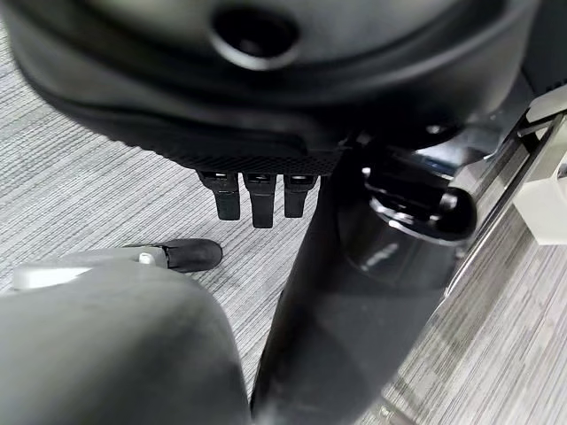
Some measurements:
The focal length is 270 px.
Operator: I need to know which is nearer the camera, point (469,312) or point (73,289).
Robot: point (73,289)
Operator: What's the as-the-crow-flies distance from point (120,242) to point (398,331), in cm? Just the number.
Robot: 62.7
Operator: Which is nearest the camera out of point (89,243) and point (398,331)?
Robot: point (398,331)
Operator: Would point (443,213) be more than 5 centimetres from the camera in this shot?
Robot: yes
